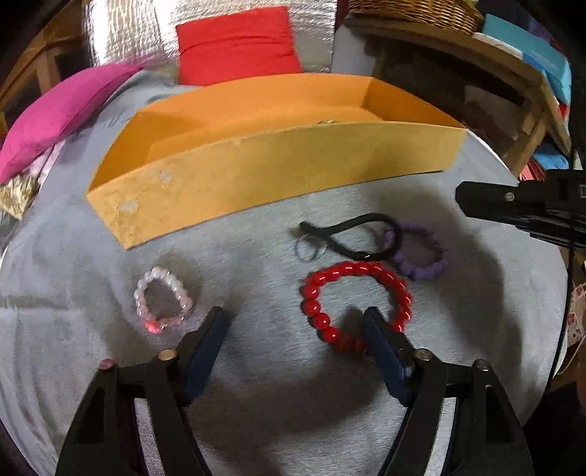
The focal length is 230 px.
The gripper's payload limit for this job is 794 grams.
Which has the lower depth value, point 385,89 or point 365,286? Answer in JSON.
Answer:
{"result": "point 365,286"}
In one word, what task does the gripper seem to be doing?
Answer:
Grasping
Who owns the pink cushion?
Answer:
The photo doesn't show who owns the pink cushion, so I can't tell.
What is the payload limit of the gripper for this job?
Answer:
The payload limit is 794 grams.
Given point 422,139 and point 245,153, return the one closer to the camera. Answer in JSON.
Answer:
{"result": "point 245,153"}
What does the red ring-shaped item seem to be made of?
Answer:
It seems to be made of shiny round beads strung together.
